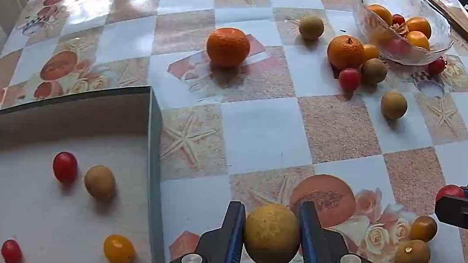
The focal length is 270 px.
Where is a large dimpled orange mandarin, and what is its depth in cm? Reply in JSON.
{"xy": [226, 45], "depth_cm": 21.7}
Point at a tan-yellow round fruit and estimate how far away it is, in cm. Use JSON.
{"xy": [270, 233], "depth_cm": 10.3}
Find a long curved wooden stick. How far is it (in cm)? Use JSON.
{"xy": [453, 17], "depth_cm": 33.2}
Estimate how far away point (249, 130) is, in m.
0.22
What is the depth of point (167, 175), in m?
0.19
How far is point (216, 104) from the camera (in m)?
0.22
